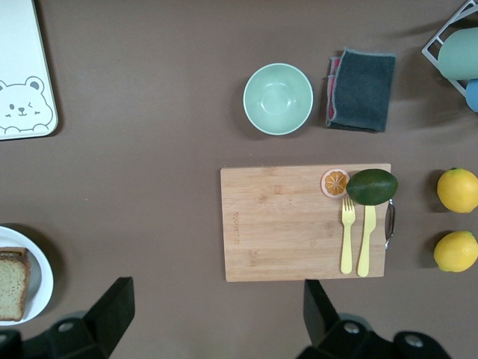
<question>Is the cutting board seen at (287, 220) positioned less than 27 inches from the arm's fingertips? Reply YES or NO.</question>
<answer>YES</answer>
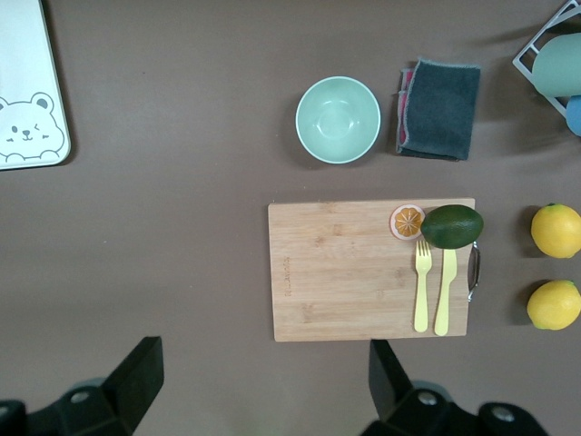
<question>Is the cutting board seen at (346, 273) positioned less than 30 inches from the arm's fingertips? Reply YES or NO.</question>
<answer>YES</answer>
